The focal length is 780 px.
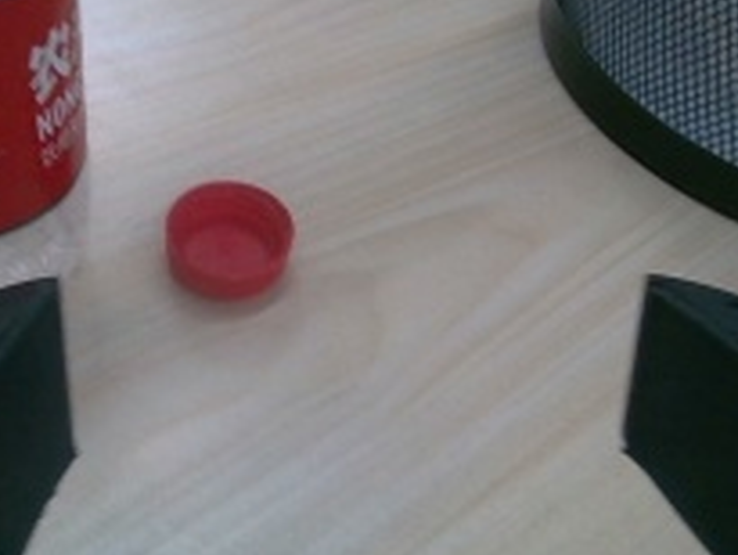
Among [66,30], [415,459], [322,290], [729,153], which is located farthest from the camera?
[729,153]

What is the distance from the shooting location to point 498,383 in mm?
200

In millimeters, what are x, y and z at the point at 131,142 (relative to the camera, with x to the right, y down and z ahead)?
(-70, -40, 224)

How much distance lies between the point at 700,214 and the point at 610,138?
38 mm

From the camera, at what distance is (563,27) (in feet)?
0.93

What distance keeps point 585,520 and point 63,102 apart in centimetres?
14.4

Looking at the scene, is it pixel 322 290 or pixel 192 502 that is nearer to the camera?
pixel 192 502

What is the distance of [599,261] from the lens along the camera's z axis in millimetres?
233

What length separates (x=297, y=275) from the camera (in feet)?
0.68

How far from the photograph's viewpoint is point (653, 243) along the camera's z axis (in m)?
0.24

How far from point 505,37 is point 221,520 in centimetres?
20.8

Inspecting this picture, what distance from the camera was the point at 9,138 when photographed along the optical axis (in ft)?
0.44

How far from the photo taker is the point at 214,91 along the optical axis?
0.801 feet

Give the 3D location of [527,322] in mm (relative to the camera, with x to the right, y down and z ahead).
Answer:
(41, 12, 214)

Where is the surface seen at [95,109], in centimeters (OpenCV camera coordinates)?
(-8.3, -5.1, 22.8)

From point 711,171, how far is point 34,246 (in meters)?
0.20

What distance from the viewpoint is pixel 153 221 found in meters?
0.21

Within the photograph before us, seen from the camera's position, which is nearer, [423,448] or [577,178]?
[423,448]

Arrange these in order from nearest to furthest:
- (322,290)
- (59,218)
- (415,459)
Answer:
1. (59,218)
2. (415,459)
3. (322,290)

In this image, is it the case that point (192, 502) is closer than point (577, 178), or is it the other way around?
point (192, 502)

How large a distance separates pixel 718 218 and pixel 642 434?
6.89 inches

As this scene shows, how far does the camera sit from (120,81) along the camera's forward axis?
0.782 ft
